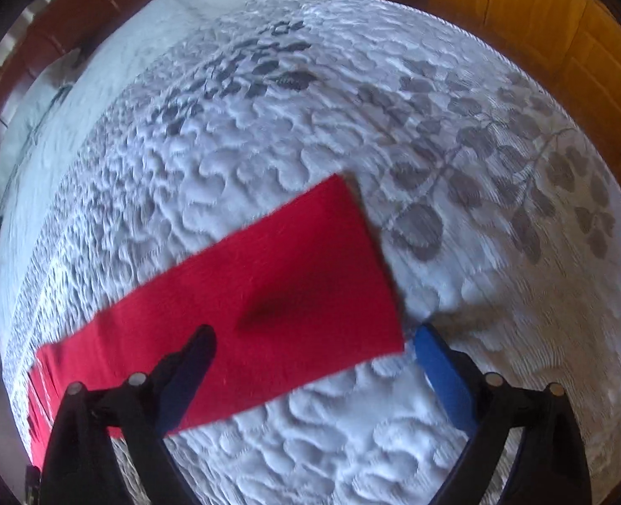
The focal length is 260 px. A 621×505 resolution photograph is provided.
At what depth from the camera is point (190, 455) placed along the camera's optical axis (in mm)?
116

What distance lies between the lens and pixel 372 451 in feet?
0.303

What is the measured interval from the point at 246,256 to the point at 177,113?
16.4 centimetres

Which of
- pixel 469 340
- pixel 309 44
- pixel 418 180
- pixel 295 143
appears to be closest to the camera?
pixel 469 340

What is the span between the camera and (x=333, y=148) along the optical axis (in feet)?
0.425

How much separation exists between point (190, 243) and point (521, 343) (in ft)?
0.613

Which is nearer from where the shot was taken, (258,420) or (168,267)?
(258,420)

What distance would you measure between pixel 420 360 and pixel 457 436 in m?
0.049

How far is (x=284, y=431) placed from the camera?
0.347 ft

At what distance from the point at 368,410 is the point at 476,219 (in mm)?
101

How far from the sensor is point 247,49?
0.182m

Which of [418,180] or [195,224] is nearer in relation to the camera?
[418,180]

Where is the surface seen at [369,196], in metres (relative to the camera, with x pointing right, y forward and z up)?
(0.028, 0.118, 0.027)

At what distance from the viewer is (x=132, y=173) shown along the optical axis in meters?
0.185

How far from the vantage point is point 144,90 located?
0.235 m

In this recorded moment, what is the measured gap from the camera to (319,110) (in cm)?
13.8

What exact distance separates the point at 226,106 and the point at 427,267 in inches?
6.85

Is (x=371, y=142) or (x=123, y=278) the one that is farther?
(x=123, y=278)

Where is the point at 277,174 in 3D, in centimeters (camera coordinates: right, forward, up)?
(-1.8, 13.5, 4.3)

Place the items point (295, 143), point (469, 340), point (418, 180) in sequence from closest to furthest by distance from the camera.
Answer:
point (469, 340) → point (418, 180) → point (295, 143)

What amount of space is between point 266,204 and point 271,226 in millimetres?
13

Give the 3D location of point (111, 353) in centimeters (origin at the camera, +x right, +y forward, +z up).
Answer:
(-16.0, 14.7, -7.9)

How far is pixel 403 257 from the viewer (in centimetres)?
10.8
